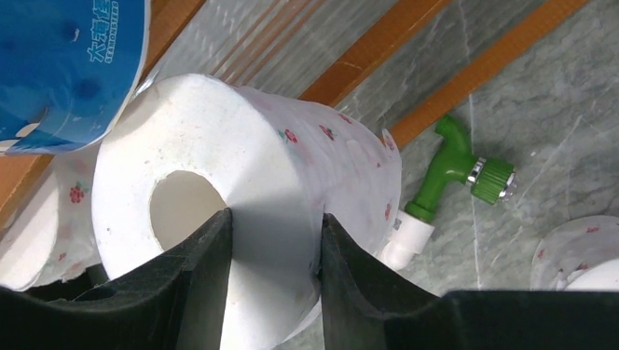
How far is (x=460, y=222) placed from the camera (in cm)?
39.3

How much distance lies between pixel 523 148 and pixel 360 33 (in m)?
0.185

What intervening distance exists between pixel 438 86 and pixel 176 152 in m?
0.300

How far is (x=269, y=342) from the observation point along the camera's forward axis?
0.458 feet

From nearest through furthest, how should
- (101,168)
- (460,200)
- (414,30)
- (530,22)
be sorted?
(101,168), (414,30), (530,22), (460,200)

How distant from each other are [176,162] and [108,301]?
0.085m

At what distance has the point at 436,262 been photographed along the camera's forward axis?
1.332 ft

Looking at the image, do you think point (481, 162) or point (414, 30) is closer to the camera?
point (414, 30)

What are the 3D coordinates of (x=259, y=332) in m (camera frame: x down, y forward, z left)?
(0.055, 0.140, 0.017)

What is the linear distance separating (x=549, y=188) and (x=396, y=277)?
335 mm

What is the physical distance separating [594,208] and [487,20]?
185mm

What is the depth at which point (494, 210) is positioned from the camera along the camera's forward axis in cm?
38.1

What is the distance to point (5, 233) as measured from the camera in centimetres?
22.5

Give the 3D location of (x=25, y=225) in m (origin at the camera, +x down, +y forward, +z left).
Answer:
(0.028, 0.216, 0.158)

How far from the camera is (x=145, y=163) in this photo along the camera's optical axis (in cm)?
15.3

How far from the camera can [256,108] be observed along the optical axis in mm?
135

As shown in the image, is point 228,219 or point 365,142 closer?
point 228,219

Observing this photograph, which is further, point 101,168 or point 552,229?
point 552,229

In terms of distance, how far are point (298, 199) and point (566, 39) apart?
0.326m

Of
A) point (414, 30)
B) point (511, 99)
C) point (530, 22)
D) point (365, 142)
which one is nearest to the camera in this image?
point (365, 142)

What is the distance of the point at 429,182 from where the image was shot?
37.3 cm

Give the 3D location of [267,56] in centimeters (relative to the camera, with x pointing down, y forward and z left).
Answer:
(-13.1, 44.4, 4.7)

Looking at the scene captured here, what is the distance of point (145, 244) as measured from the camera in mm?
157
